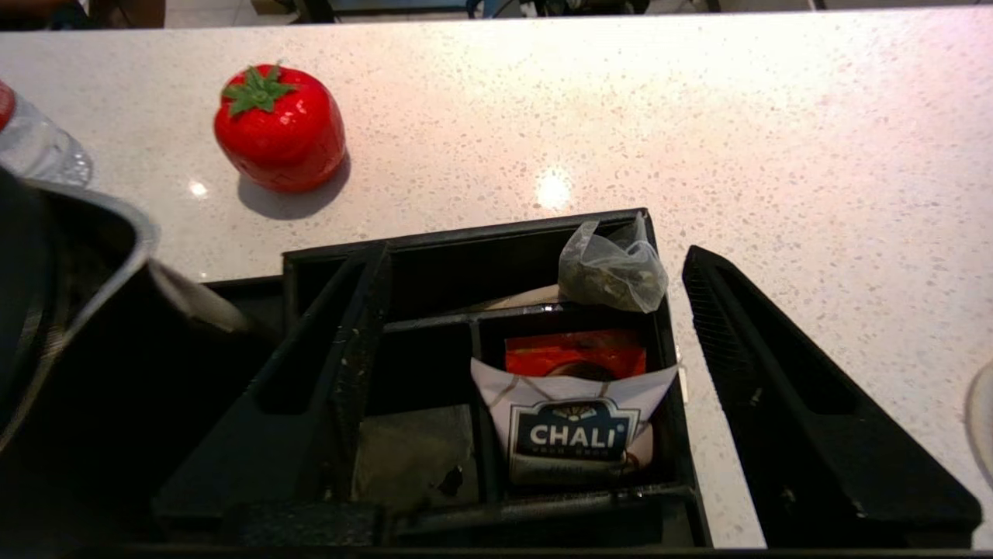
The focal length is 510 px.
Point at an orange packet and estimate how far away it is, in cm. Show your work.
Position in the image: (576, 352)
Opposite edges: (504, 363), (645, 351)
Apparent span = √((645 - 504)² + (363 - 351)²) = 142 px
Actual span ≈ 6.1 cm
Distance from the camera = focal length · actual span / apparent span = 510 · 6.1 / 142 = 21.9 cm
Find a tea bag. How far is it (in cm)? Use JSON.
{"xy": [612, 269], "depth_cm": 19.7}
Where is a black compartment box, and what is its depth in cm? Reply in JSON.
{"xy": [435, 388], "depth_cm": 25.8}
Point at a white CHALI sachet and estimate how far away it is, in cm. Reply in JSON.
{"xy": [574, 430], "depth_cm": 19.9}
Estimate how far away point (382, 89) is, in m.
0.365
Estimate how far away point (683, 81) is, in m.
0.351
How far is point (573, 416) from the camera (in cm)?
19.8
